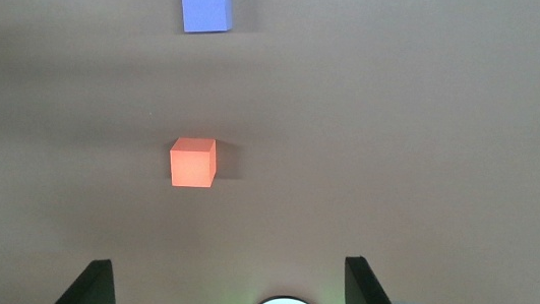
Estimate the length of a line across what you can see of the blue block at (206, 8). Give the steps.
Actual size ≈ 6.6 cm
Edge pixels: (183, 10), (230, 8)
Size in the image = sqrt((230 - 183)^2 + (10 - 8)^2) = 47 px
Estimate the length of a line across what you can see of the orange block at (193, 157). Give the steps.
Actual size ≈ 7.8 cm
Edge pixels: (193, 138), (193, 186)
Size in the image = 186 - 138 = 48 px
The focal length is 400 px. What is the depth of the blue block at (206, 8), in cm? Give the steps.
Distance = focal length * actual size / size in the image = 400 * 6.6 / 47 = 56.2 cm
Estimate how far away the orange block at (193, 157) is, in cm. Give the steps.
Distance = focal length * actual size / size in the image = 400 * 7.8 / 48 = 65.0 cm
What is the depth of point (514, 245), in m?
0.670
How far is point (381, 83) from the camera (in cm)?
60.7
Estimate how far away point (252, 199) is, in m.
0.687
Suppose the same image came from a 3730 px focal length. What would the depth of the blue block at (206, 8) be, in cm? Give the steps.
Distance = focal length * actual size / size in the image = 3730 * 6.6 / 47 = 523.8 cm
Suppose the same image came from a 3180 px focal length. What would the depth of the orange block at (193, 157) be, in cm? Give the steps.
Distance = focal length * actual size / size in the image = 3180 * 7.8 / 48 = 516.8 cm
